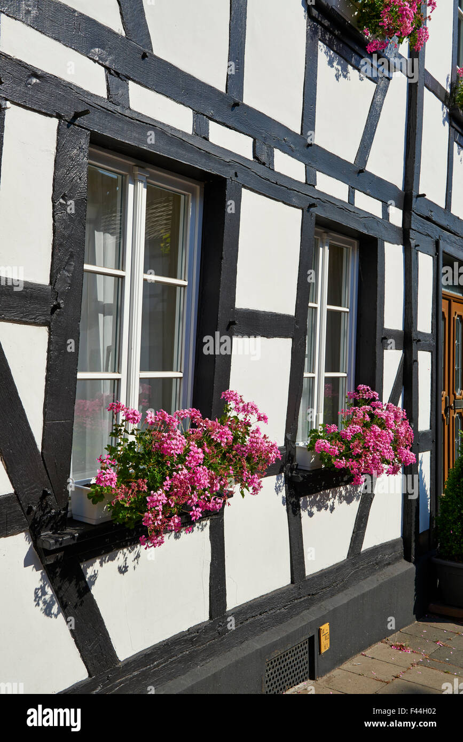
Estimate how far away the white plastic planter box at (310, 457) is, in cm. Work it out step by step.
Edges: (302, 444), (302, 470)
Actual size ~ 16.3 cm
Size in the image = 470 - 444 = 26 px
Focal length ~ 650 px
Distance from the camera = focal length * actual size / size in the image = 650 * 16.3 / 26 = 407.5 cm
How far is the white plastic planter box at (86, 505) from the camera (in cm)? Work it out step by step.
Edges: (86, 482), (86, 523)
Actual size ~ 17.2 cm
Size in the image = 523 - 482 = 41 px
Distance from the camera = focal length * actual size / size in the image = 650 * 17.2 / 41 = 272.7 cm
